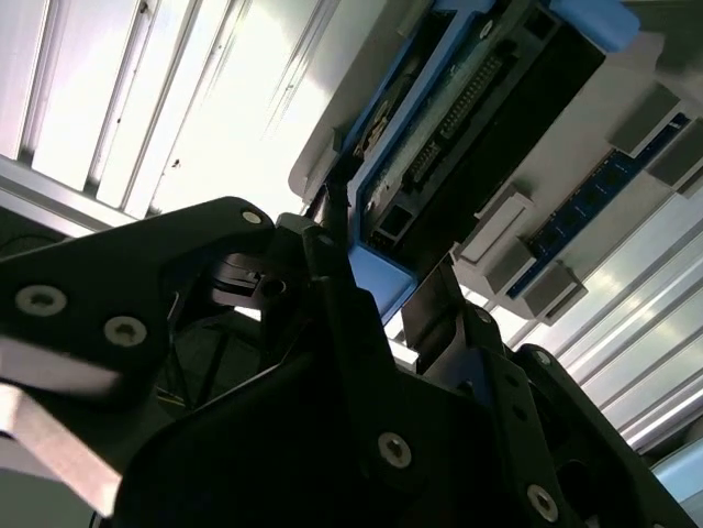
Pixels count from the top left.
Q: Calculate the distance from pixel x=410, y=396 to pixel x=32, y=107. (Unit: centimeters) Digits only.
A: 28.1
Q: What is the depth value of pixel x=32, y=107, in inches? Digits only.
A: 9.8
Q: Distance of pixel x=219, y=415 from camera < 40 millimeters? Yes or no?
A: No
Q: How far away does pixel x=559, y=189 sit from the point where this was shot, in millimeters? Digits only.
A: 269
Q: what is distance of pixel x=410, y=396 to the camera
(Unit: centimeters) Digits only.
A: 8.4
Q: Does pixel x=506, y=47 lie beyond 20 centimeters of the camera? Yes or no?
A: No
